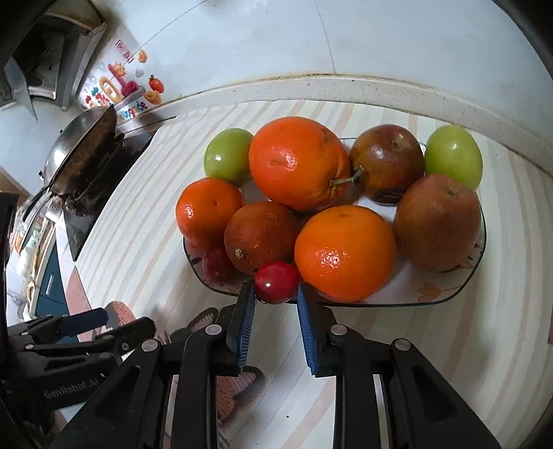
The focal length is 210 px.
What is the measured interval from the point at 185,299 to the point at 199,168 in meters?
0.195

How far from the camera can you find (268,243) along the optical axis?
0.440 ft

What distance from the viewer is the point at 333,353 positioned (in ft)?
0.222

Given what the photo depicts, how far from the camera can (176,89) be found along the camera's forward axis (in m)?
0.393

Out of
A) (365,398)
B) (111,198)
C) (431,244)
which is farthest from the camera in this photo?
(111,198)

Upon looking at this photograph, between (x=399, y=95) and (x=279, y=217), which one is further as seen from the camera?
(x=399, y=95)

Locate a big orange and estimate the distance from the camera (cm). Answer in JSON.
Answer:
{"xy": [343, 254], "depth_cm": 11.0}

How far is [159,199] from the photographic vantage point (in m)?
0.299

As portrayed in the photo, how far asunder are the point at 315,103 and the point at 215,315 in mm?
324

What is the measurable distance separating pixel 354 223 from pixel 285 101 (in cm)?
29.9

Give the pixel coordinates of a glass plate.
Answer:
(446, 294)

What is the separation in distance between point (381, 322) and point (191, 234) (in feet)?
0.539

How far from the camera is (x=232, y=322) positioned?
80 mm

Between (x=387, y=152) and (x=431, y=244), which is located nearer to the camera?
(x=431, y=244)

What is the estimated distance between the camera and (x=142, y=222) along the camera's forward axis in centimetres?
28.8

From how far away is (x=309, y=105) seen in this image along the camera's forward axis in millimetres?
288

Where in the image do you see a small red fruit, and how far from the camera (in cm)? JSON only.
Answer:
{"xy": [216, 264], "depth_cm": 15.9}

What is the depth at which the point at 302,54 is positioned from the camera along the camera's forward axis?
23.1 centimetres

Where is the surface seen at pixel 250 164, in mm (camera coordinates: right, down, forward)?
(-19, -54, 160)

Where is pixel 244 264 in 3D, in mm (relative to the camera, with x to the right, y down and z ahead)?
(-20, 19, 138)
